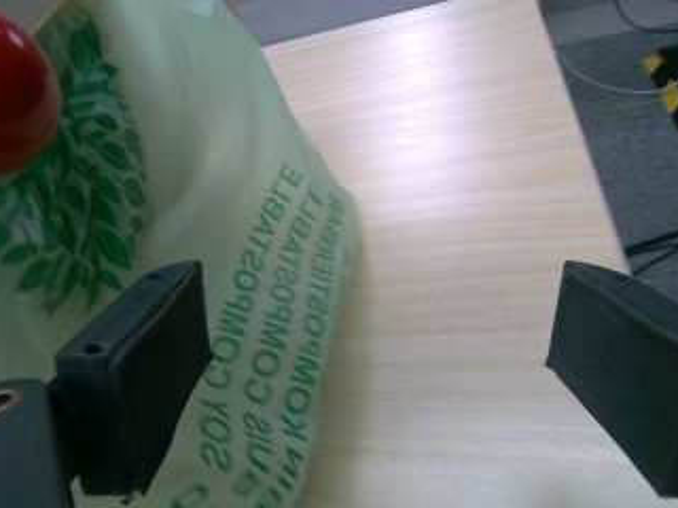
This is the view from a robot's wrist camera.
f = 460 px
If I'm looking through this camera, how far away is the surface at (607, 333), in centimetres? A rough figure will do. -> 8 cm
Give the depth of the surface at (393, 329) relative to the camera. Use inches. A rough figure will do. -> 7 in
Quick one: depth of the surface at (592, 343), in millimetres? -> 84 mm
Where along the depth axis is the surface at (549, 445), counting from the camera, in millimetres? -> 143 mm
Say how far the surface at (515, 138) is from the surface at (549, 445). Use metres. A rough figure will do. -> 0.15 m
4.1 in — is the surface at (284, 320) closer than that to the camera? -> nope
